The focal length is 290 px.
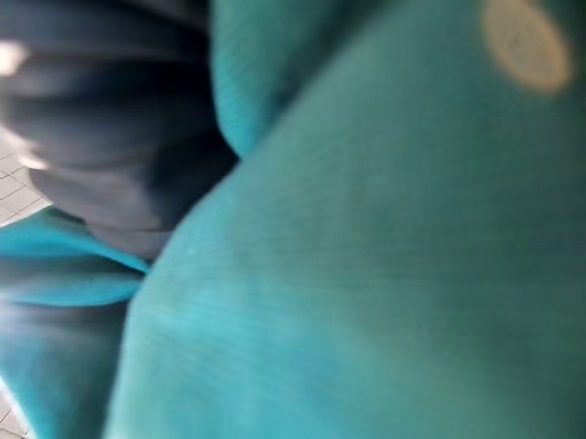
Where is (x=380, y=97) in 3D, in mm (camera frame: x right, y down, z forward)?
(19, -27, 56)

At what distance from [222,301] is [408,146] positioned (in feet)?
0.170

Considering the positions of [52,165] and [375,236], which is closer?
[375,236]

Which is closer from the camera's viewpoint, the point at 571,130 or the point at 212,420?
the point at 571,130

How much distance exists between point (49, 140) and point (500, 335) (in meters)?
0.108

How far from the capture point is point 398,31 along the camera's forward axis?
49mm

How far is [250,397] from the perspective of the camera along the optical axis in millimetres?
65

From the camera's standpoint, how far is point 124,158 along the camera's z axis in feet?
0.251

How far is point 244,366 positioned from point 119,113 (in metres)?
0.064

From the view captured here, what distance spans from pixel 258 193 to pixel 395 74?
0.108 feet

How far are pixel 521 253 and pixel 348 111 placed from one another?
3.7cm

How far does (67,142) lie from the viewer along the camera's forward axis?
3.07 inches

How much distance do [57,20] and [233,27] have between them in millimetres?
35

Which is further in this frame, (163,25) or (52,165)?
(52,165)

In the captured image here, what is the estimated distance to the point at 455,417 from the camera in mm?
44

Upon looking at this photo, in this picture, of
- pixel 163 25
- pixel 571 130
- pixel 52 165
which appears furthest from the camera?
pixel 52 165

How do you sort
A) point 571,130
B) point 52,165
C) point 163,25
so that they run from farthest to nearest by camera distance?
point 52,165, point 163,25, point 571,130

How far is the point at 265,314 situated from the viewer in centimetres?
6.1

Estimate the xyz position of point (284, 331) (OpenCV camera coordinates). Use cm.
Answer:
(0.1, 2.1, 6.2)

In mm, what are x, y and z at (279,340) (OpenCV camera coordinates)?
(0, 23, 63)

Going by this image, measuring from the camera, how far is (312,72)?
54 mm

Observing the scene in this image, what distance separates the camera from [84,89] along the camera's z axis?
0.063 metres

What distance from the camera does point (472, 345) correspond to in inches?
1.55
